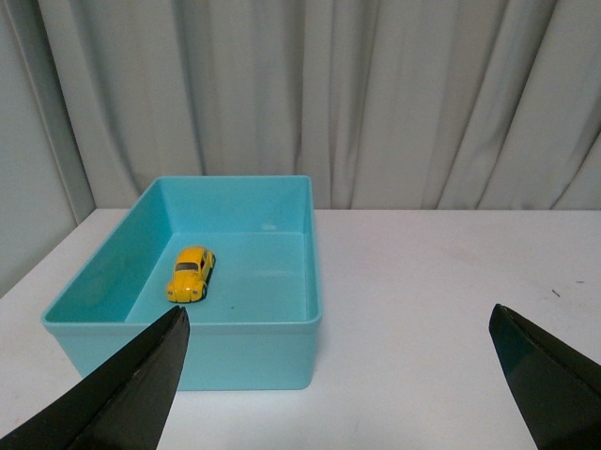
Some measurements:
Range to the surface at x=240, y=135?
approximately 59.6 cm

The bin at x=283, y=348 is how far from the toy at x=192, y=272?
approximately 18.6 cm

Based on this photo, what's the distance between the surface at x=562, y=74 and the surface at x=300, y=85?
approximately 38.2 cm

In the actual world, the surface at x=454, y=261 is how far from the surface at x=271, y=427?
approximately 37.8 cm

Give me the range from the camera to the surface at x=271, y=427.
approximately 33.5 cm

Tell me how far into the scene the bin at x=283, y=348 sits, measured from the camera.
approximately 32.9 cm

